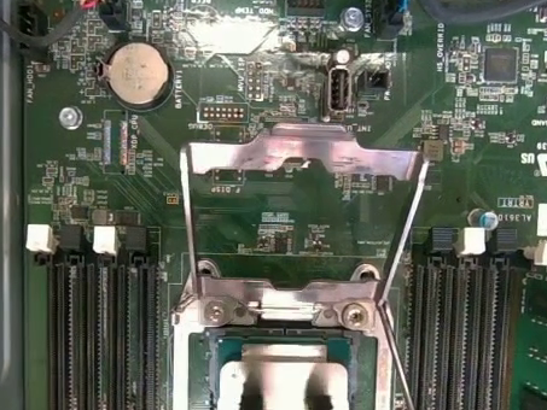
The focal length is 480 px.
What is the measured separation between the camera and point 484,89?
168 millimetres

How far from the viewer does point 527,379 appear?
154mm

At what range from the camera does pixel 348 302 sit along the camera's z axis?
0.160m

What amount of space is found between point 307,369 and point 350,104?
0.090m

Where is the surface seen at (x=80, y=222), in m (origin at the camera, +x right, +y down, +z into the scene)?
(-0.066, 0.006, 0.162)

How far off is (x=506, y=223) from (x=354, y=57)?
7.8cm

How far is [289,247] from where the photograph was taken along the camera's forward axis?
16.5cm

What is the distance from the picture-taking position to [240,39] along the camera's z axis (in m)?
0.165

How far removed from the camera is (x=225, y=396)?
15.3 cm

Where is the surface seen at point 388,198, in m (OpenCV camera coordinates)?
(0.039, -0.002, 0.167)

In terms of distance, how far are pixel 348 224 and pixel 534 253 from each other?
0.194 feet

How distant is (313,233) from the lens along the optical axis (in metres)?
0.165

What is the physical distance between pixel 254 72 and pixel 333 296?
3.14 inches

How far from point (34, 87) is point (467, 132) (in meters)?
0.149

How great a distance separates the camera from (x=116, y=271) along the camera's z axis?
15.9 centimetres

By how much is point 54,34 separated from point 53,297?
0.085 metres

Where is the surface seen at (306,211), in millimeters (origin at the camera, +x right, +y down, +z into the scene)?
(11, 2, 165)

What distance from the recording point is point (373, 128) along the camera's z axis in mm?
166
